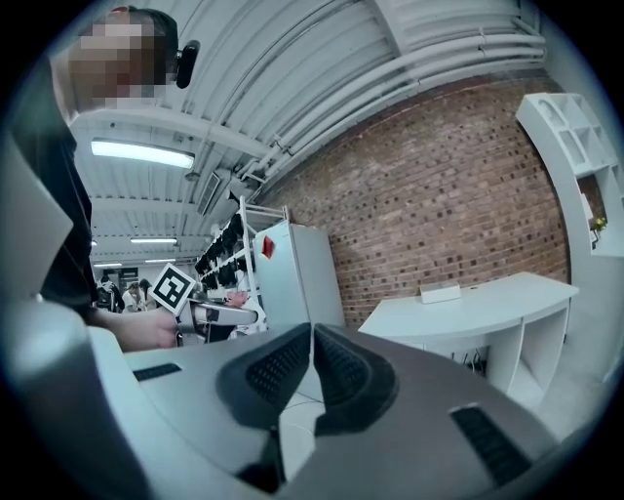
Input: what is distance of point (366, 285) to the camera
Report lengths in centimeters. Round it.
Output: 130 cm
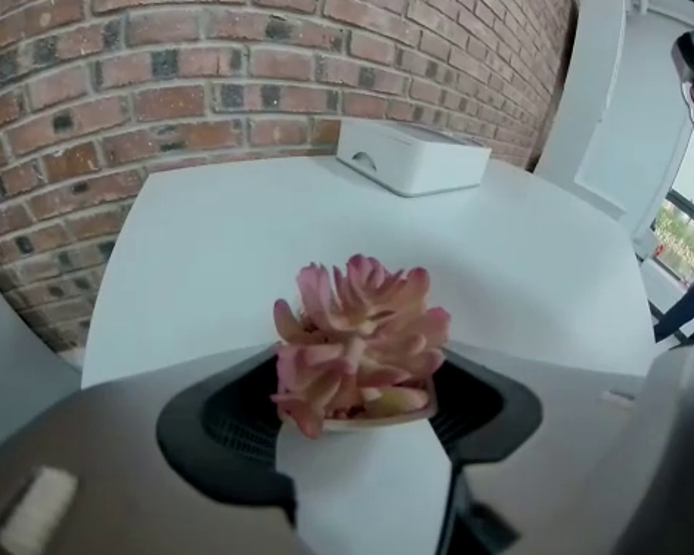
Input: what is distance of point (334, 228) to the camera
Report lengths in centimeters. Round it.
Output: 23 cm
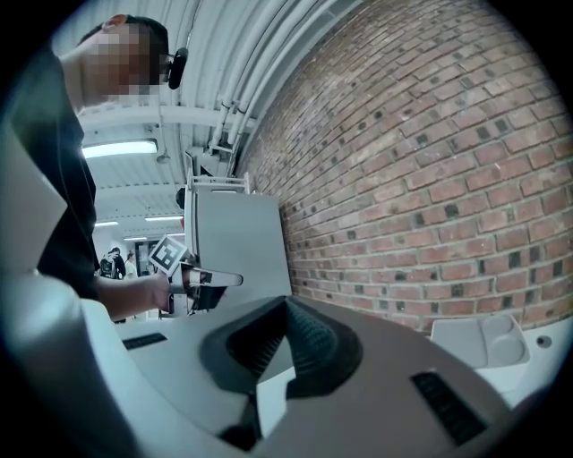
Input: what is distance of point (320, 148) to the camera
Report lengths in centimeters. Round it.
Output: 63 cm
